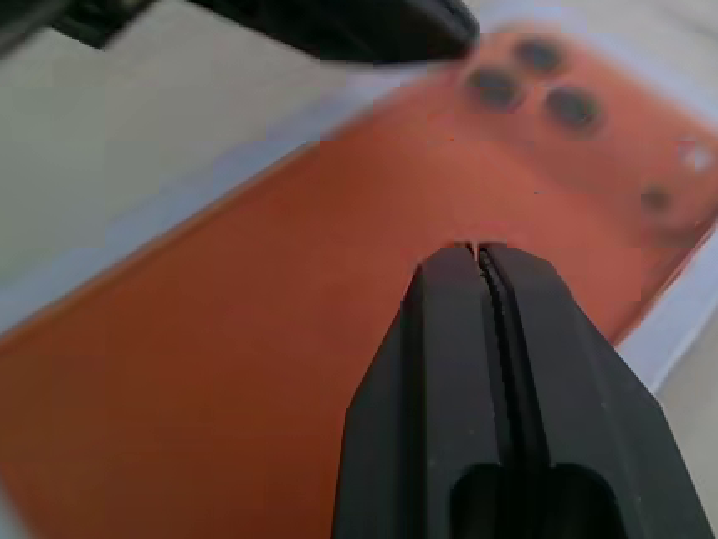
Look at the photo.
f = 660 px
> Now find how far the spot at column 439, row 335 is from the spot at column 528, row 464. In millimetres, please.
The distance is about 16 mm.
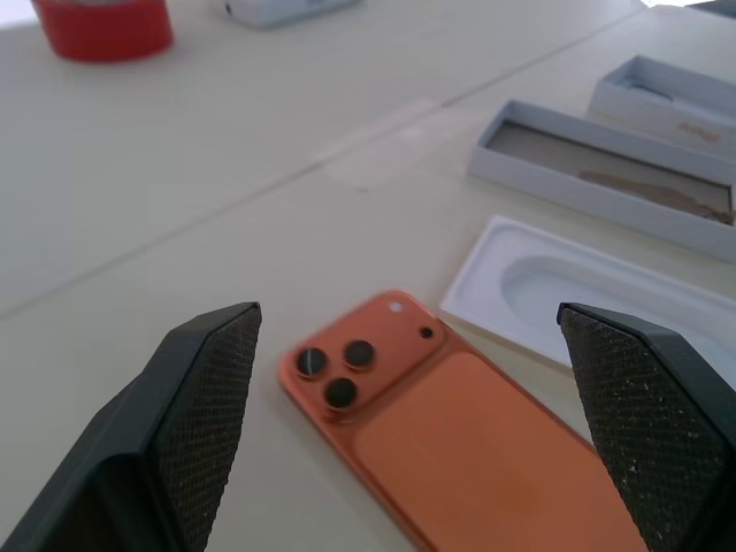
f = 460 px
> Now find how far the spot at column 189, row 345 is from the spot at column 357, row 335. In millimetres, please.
The distance is about 128 mm.
